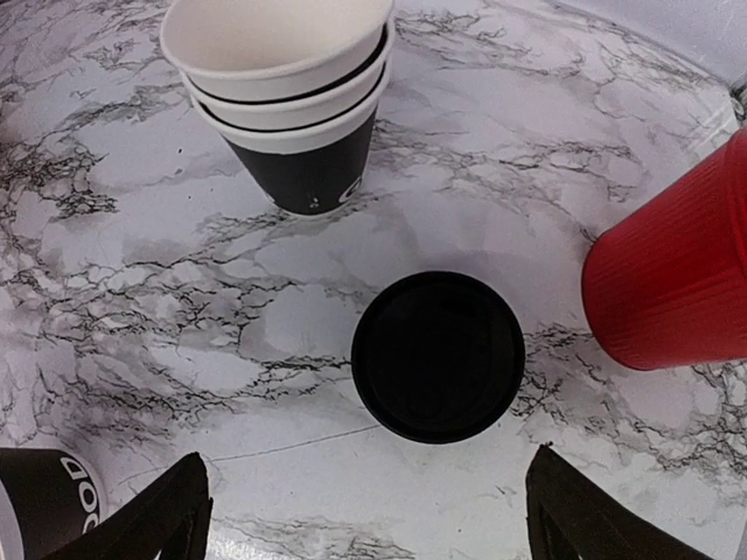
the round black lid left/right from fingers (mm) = right 34
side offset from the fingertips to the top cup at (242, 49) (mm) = left 45
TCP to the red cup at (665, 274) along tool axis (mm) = 81
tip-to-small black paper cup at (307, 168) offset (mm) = left 26 / up 54 / forward 120
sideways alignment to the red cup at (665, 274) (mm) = right 147
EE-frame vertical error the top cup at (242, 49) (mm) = up 106
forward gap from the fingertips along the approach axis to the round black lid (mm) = 94
